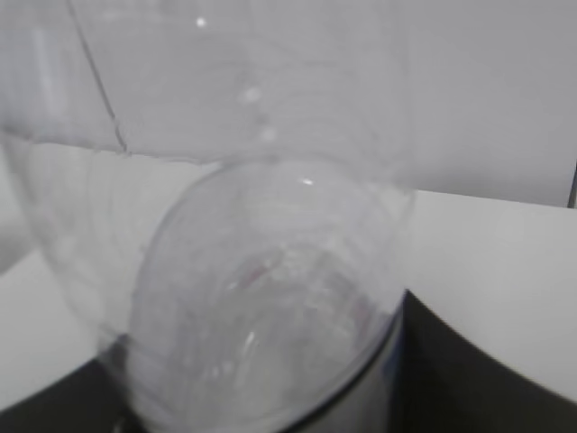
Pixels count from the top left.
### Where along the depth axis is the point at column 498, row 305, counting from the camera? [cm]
23.3 centimeters

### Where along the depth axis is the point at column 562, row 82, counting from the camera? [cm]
26.7 centimeters

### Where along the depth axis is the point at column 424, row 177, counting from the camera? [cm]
34.4 centimeters

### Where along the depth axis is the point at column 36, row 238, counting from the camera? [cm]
36.3 centimeters

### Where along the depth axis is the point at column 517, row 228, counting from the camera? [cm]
27.9 centimeters

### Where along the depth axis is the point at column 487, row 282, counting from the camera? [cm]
24.7 centimeters

